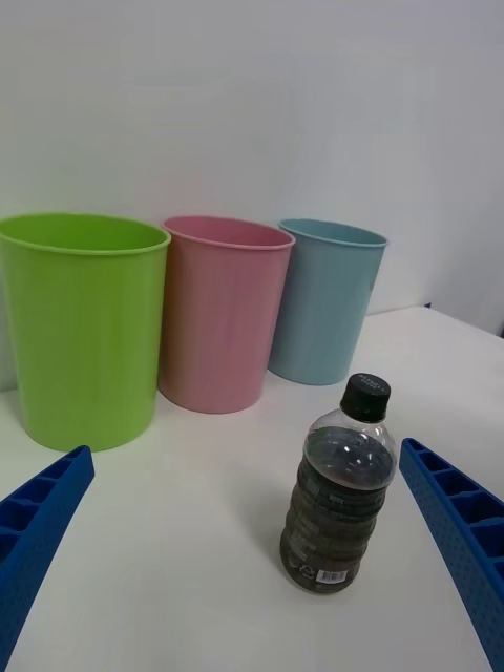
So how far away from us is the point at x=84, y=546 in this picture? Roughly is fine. 0.35 m.
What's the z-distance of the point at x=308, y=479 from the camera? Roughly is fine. 0.30 m.
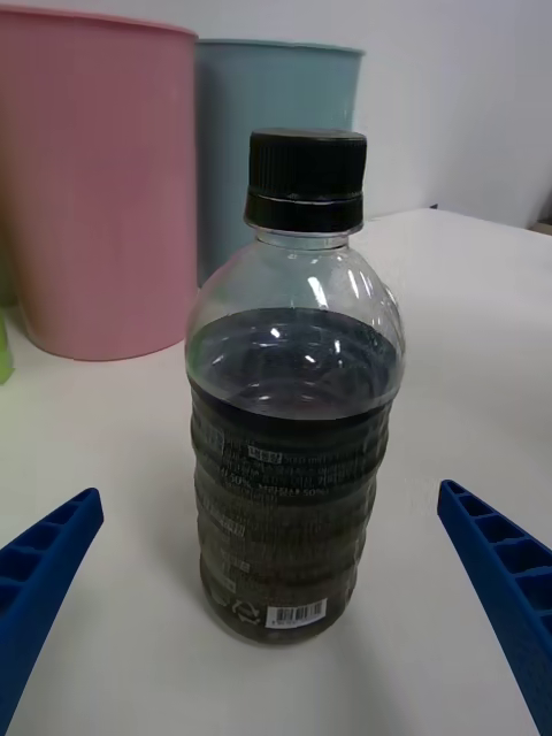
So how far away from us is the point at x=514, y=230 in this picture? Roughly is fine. 0.77 m.
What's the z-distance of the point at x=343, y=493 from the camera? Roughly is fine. 0.14 m.
